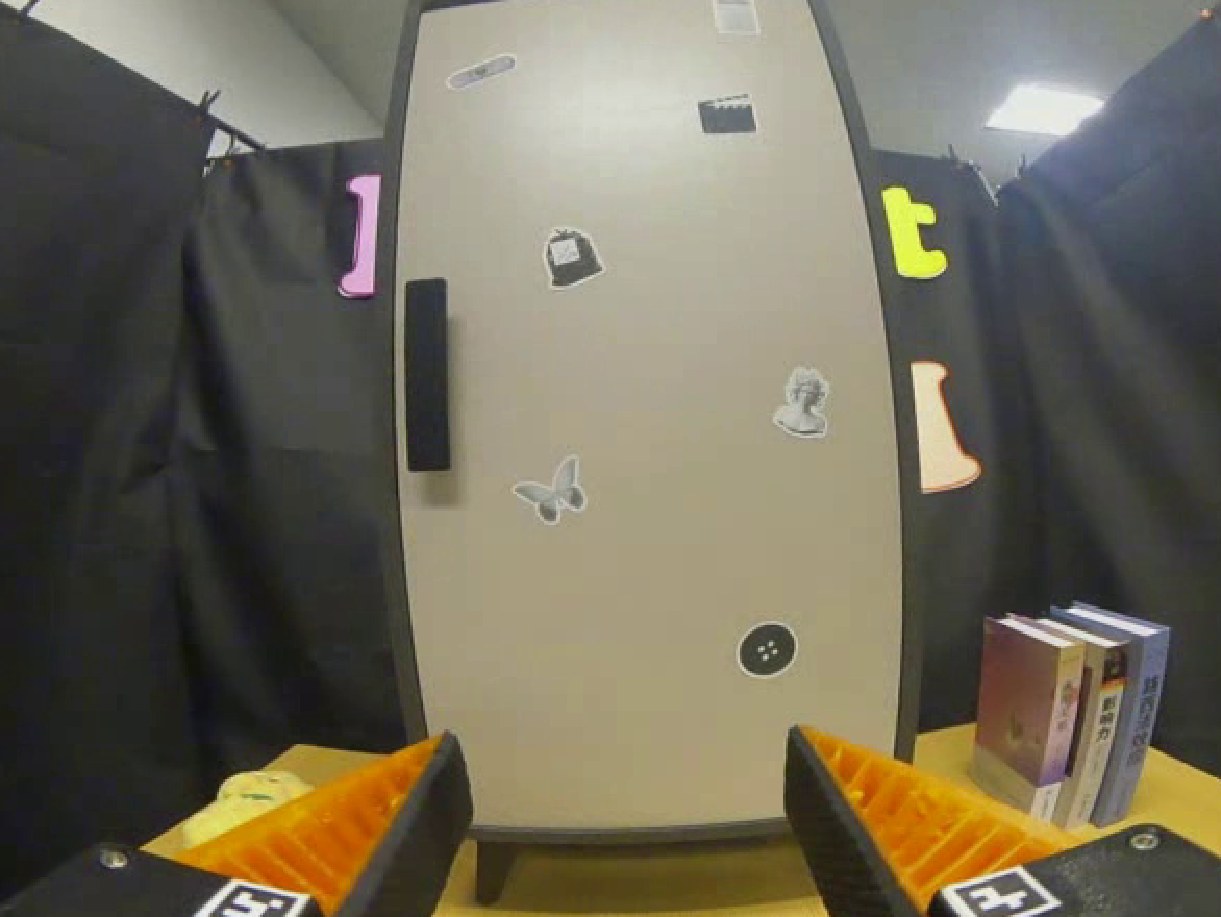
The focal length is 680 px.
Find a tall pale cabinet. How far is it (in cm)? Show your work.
Position in the image: (649, 407)
Edge pixels: (398, 430), (907, 389)
Size in pixels = √((907 - 398)² + (430 - 389)²) = 511 px
True size ≈ 33.9 cm
Distance from the camera = focal length · true size / size in pixels = 680 · 33.9 / 511 = 45.1 cm
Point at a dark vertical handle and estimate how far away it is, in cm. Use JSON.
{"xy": [426, 376], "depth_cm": 42.7}
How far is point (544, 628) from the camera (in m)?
0.430
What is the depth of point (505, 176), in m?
0.445
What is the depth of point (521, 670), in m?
0.429
